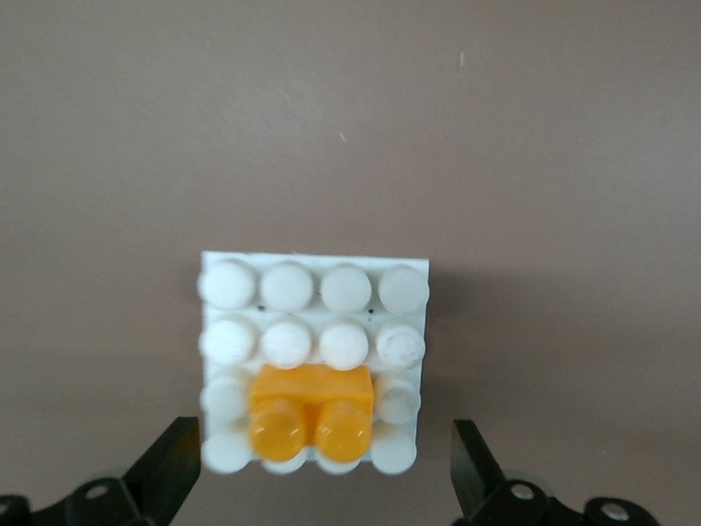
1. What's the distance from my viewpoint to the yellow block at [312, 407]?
about 21.3cm
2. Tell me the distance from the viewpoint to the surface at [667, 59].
about 23.4cm
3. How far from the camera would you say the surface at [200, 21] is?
about 22.2cm
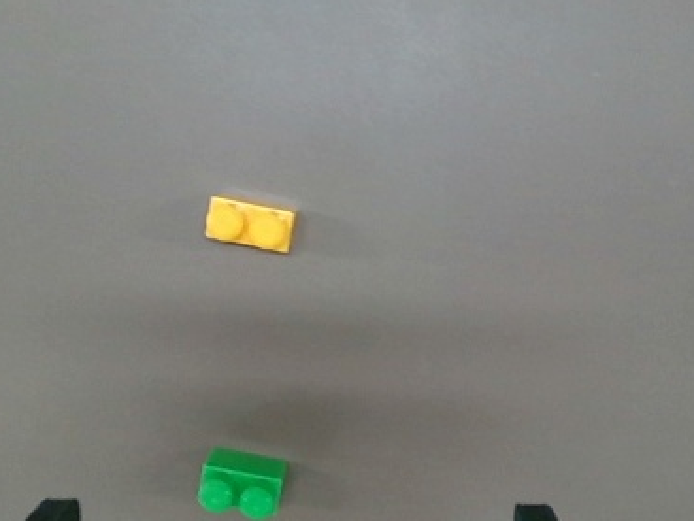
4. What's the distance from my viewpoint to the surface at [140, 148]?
about 57.4cm
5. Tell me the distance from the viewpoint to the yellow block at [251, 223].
about 53.7cm
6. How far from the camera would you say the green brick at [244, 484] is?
about 57.3cm
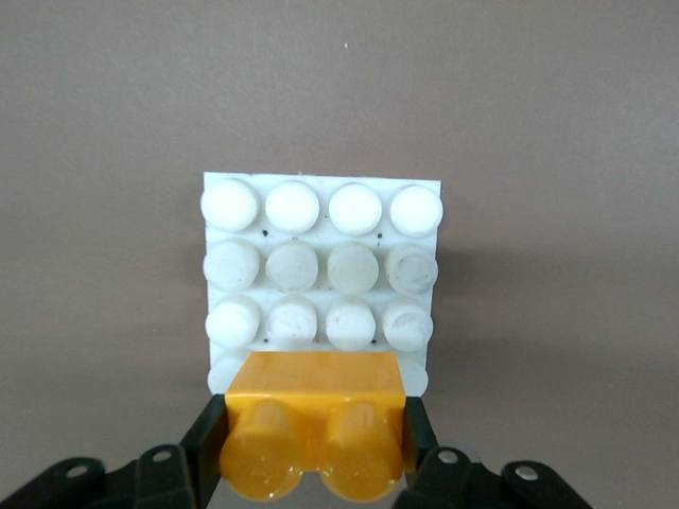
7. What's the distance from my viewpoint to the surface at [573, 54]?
about 22.0cm
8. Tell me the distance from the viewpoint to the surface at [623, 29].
about 21.8cm
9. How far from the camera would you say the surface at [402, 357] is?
about 23.4cm
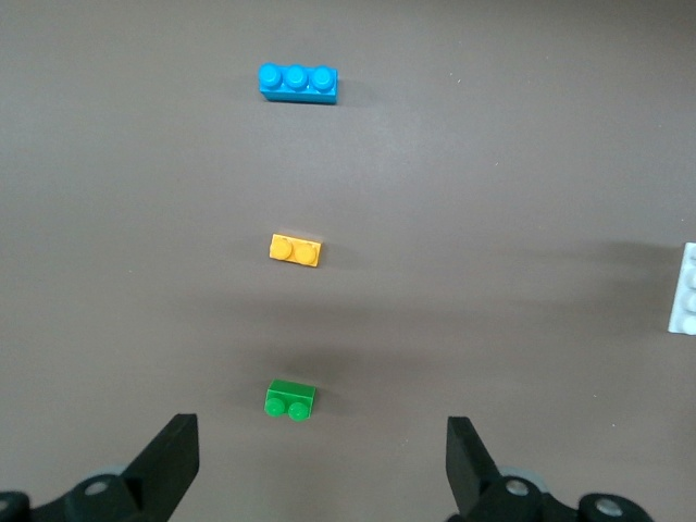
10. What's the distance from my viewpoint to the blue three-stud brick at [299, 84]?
about 51.1cm
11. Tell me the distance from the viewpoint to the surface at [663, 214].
about 56.6cm
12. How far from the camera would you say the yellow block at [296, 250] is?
about 53.5cm
